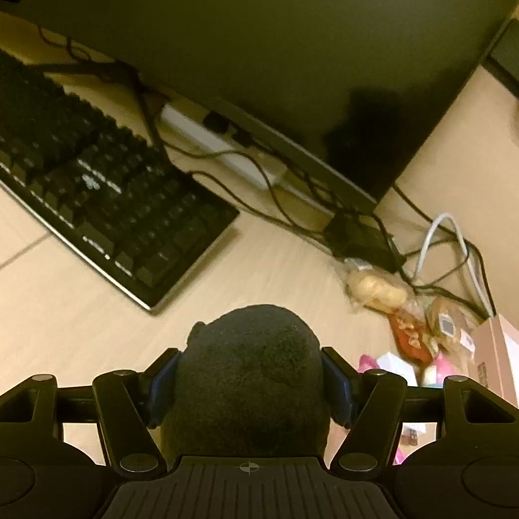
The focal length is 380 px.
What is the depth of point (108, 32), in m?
0.304
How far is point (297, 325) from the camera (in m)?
0.125
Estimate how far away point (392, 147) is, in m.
0.293
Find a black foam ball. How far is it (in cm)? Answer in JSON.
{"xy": [252, 379], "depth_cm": 10.9}
